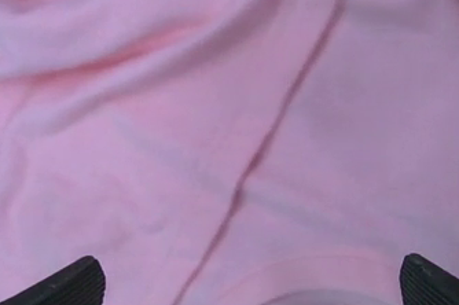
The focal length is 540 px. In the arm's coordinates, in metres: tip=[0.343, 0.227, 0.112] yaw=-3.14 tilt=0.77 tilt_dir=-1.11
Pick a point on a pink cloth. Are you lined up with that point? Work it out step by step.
Pink cloth: pixel (246, 84)
Spot straight below the gripper: (338, 205)
Offset right in the image ≈ -0.040 m
Offset up in the image ≈ 0.051 m
Image right, in the arm's axes = (cos(yaw), sin(yaw)) = (cos(-3.14), sin(-3.14)) = (-1.000, -0.002)
Image up, in the arm's axes = (-sin(yaw), cos(yaw)) = (0.002, -1.000)
Move = offset right × image right + offset up × image up = -0.040 × (-1.000, -0.002) + 0.051 × (0.002, -1.000) = (0.040, -0.051) m
Target = tip + move = (0.343, 0.227) + (0.040, -0.051) = (0.383, 0.176) m
Distance to move = √(0.040² + (-0.051)²) = 0.065 m
Lined up (within 0.02 m)? 0.065 ≥ 0.02, so no
